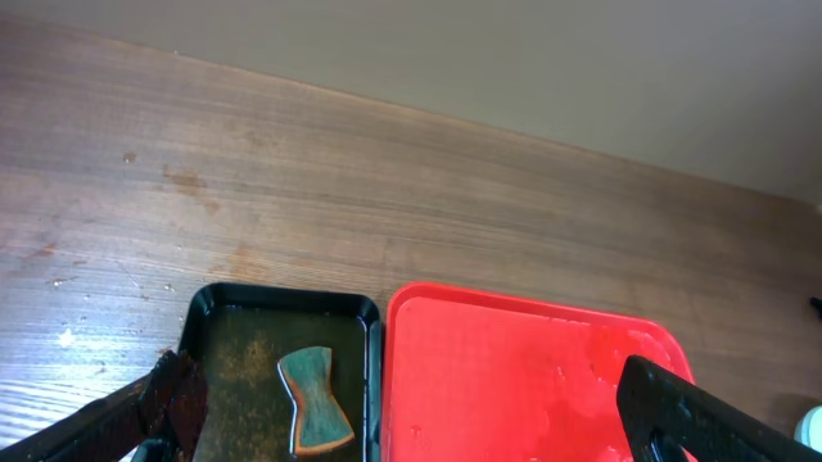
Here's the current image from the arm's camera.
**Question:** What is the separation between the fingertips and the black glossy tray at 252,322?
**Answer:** 38.2 cm.

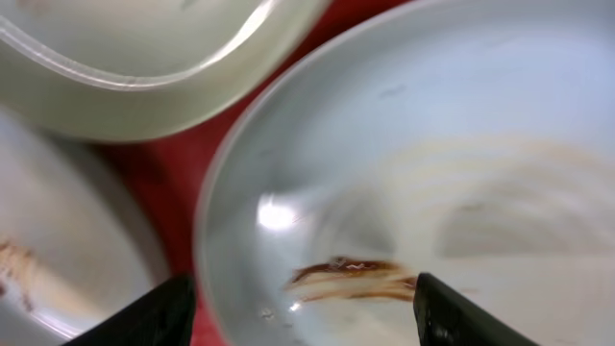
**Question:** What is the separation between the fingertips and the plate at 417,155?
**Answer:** 5.4 cm.

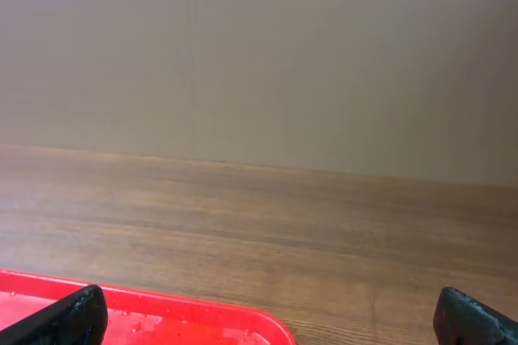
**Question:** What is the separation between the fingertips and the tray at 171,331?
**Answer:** 24.2 cm.

